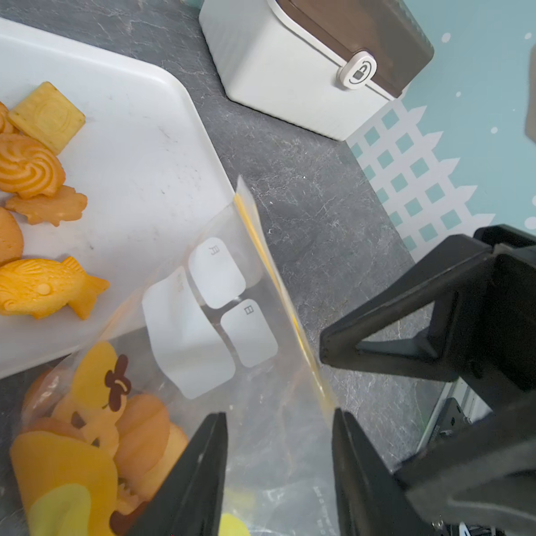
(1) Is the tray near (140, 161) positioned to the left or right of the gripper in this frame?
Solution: left
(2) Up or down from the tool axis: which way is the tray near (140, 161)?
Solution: up
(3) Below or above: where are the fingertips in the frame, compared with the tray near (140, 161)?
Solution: below
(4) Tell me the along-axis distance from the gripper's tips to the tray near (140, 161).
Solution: about 9.4 in
